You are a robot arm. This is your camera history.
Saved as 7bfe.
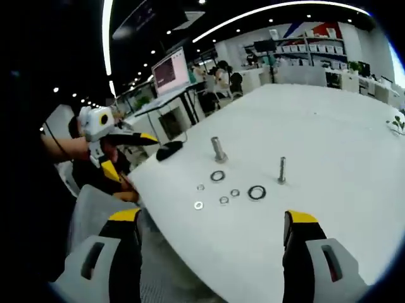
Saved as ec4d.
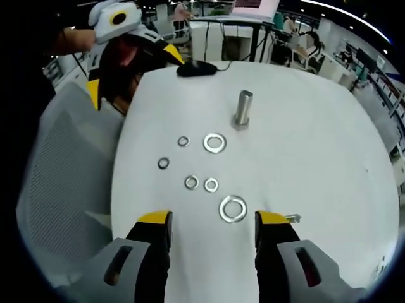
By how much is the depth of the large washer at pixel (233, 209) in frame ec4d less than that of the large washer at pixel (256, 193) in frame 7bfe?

72 millimeters

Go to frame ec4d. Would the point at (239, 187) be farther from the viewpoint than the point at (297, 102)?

No

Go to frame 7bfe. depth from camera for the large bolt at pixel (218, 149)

331 millimeters

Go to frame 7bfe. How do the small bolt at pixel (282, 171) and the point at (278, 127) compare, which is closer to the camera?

The small bolt at pixel (282, 171)

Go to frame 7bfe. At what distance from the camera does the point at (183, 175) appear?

332 millimeters

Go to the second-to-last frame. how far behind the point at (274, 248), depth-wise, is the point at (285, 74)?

684 millimeters

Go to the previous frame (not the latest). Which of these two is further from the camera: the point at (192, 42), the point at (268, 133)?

The point at (192, 42)

